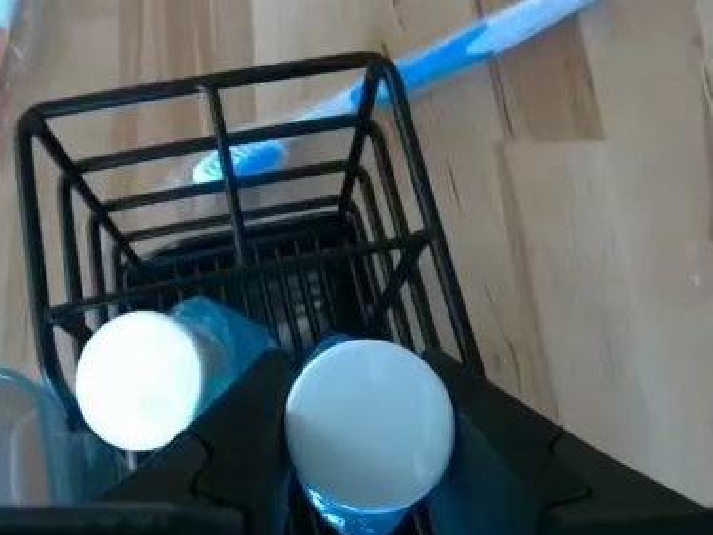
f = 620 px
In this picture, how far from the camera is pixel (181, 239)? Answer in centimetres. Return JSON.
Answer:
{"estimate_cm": 21}
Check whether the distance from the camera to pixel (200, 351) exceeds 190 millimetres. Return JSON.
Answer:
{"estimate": false}
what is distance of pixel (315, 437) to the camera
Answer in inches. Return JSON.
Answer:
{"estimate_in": 3}
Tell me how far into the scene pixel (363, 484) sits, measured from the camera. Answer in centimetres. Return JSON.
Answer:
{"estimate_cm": 8}
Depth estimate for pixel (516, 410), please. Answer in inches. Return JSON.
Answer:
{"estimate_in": 3}
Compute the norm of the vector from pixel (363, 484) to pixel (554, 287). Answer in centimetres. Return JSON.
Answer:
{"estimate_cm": 16}
